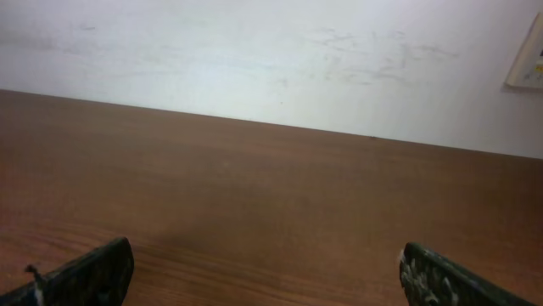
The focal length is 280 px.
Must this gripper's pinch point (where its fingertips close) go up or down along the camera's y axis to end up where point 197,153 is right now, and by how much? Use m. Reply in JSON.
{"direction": "up", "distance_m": 0.033}

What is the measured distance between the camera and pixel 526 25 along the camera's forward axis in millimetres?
466

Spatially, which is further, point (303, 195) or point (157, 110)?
point (157, 110)

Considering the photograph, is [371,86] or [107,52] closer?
[371,86]

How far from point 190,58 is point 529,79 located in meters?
0.654

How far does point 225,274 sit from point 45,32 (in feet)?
2.361

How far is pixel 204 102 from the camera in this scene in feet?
2.116

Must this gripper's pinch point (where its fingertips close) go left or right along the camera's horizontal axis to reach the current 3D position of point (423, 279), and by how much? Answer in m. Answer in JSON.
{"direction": "right", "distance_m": 0.046}

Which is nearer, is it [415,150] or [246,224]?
[246,224]

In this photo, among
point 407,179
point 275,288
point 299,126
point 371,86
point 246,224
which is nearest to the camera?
point 275,288

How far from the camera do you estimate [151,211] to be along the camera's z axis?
1.176 ft

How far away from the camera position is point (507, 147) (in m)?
0.564

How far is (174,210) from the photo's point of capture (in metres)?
0.363

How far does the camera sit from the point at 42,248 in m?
0.296

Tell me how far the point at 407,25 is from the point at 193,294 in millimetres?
543

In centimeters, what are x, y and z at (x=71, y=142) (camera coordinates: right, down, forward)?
(-36.5, -1.9, 50.4)

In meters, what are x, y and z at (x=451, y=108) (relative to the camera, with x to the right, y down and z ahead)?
(0.367, -0.089, 0.549)

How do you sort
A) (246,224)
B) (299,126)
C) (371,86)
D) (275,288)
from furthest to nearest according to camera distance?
(299,126) > (371,86) > (246,224) > (275,288)

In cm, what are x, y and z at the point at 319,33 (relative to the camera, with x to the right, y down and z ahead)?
(9.7, -23.0, 53.2)

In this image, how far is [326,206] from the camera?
1.274 ft

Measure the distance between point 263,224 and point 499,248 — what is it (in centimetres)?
29.3

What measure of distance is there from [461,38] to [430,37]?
5.2cm

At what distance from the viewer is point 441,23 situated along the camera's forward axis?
48.7 centimetres

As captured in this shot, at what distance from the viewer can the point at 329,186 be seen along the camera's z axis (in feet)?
1.415

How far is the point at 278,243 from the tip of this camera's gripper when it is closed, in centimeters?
23.9

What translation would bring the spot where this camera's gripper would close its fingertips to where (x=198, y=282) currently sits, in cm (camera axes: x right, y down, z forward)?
(-7.0, 9.4, 17.8)

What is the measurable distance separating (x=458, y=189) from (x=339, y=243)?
25.9 cm
